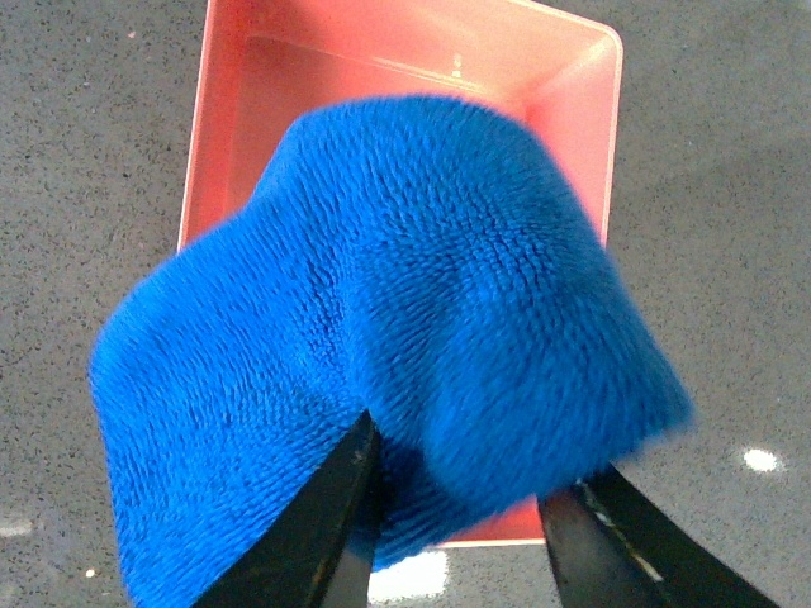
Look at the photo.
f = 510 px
Which side of the fingers is the open salmon-pink bin seen at (406, 63) on, and how far over (mm)?
Answer:
left: 9
how to center the jaws on the bright blue towel seen at (382, 342)? left or right, up or down, how much
(Unit: mm)
Answer:
left: 12; up: 18
If the gripper moves 800 mm in the direction it points, is it still short of the open salmon-pink bin seen at (406, 63), or not?
Answer:
No.
